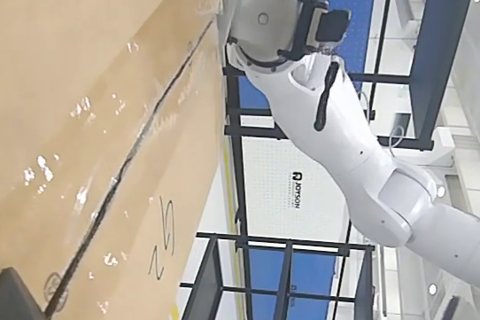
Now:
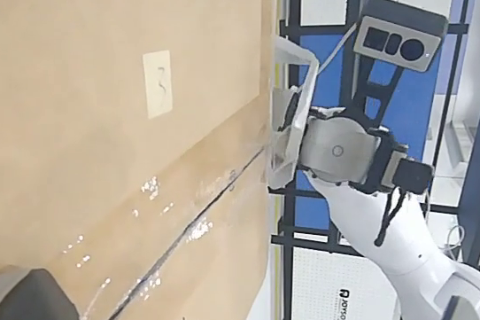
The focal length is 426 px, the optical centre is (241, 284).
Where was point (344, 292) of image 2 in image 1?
[297, 175]
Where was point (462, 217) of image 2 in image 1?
[414, 87]
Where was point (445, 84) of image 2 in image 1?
out of view
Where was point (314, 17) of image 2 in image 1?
out of view
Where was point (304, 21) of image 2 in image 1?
out of view
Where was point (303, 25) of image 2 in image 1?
out of view
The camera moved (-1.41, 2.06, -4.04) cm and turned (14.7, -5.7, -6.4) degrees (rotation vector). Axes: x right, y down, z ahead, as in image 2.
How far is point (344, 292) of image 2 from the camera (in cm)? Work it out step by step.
Match in image 1: (297, 175)
Lens distortion: small
With the camera's turn undone = (297, 175) rotated by (-14.7, 5.7, 6.4) degrees = (344, 295)
Disparity in y = 295 − 292 = 3 px, too small to triangulate
Estimated depth ≈ 356.3 cm
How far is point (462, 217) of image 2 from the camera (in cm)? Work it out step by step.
Match in image 1: (414, 87)
Lens distortion: small
With the camera's turn undone = (414, 87) rotated by (-14.7, 5.7, 6.4) degrees = (465, 223)
Disparity in y = 223 − 217 = 6 px, too small to triangulate
Estimated depth ≈ 114.2 cm
